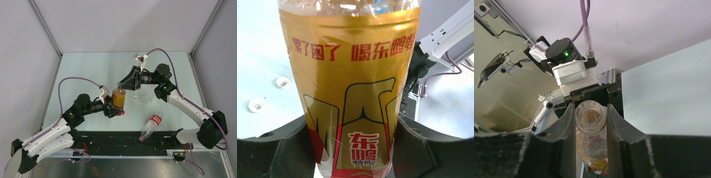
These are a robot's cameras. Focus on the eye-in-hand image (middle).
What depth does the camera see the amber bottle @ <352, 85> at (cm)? 7cm
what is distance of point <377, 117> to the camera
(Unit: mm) 77mm
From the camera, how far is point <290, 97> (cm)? 36cm
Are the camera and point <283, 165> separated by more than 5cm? yep
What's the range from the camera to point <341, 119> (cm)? 8cm
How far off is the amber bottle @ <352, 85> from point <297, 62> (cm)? 3cm
